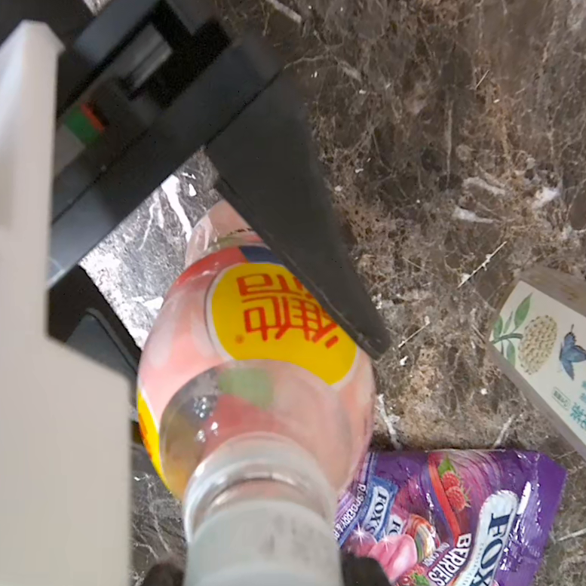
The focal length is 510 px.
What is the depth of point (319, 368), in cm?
12.5
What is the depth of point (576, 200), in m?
0.283
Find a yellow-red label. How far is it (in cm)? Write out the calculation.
Location: (268, 317)
Opposite edges: (209, 299), (347, 336)
Size in pixels = sqrt((347 - 209)^2 + (336 - 299)^2) = 143 px
True size: about 3.7 cm
Distance = focal length * true size / size in pixels = 510 * 3.7 / 143 = 13.2 cm
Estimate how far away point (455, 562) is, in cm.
31.7
